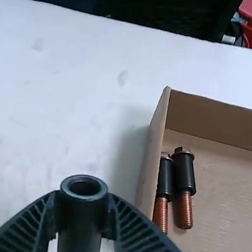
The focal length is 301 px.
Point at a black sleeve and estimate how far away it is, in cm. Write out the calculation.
Location: (83, 219)
Endpoints: (56, 221), (106, 221)
Span in pixels = 106 - 56 = 50 px
Physical span ~ 2.1 cm
Distance from the camera = focal length * physical span / span in pixels = 301 * 2.1 / 50 = 12.6 cm
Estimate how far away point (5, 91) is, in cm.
32.2
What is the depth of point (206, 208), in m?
0.261
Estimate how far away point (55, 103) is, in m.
0.319
